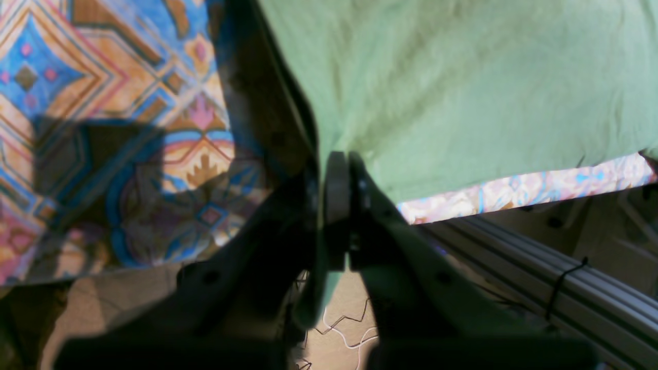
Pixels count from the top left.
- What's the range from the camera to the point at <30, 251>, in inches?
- 4.5 in
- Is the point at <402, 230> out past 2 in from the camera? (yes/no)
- yes
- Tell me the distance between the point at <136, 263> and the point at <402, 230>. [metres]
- 0.128 m
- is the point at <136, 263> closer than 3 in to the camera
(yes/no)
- no
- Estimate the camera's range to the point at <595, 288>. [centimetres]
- 28.7 cm
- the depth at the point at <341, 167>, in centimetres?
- 10.4 cm
